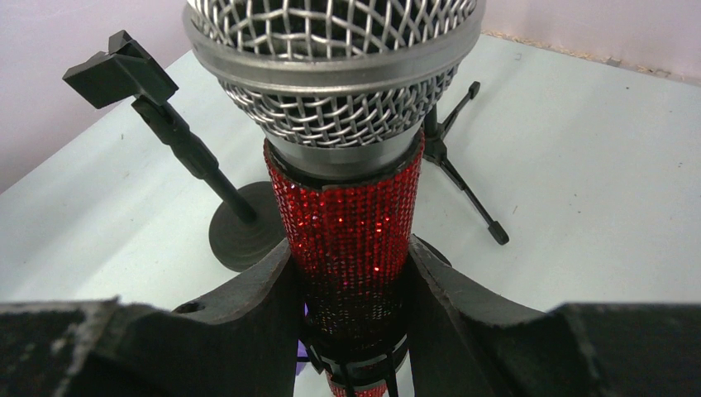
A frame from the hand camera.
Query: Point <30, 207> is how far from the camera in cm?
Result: 51.0 centimeters
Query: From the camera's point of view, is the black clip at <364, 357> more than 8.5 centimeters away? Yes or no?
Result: yes
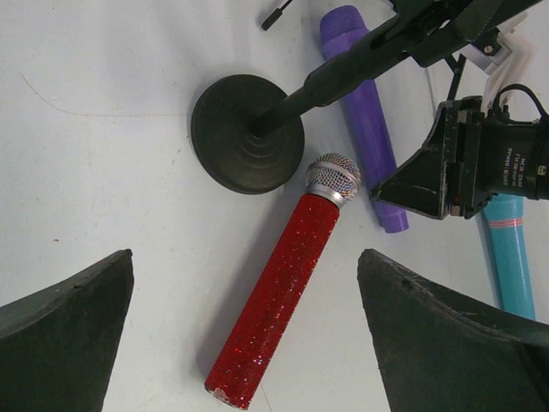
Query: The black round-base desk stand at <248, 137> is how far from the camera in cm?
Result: 33.6 centimeters
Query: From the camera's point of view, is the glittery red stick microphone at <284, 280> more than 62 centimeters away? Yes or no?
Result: no
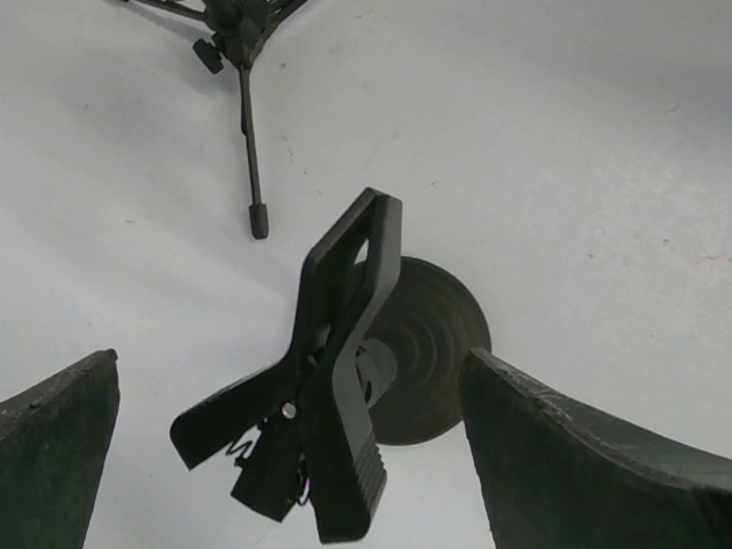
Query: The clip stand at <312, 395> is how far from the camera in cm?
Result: 12.7 centimeters
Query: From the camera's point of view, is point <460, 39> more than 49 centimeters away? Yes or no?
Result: no
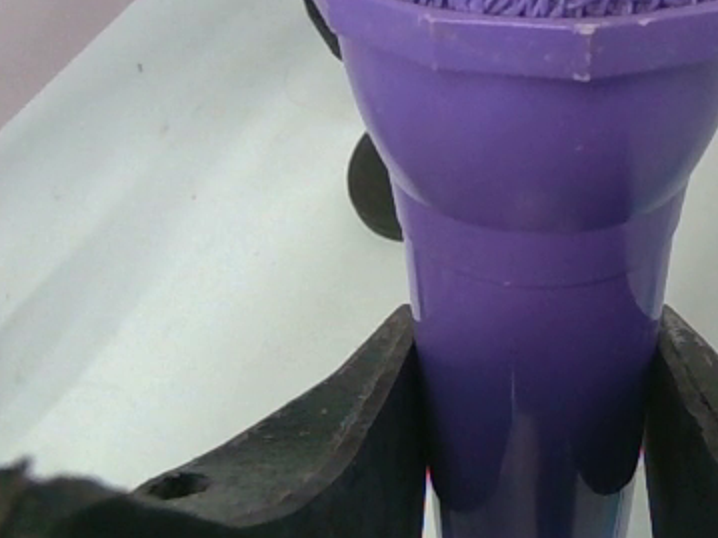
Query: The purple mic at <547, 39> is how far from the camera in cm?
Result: 7.0 centimeters
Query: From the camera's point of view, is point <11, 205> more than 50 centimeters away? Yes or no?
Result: yes
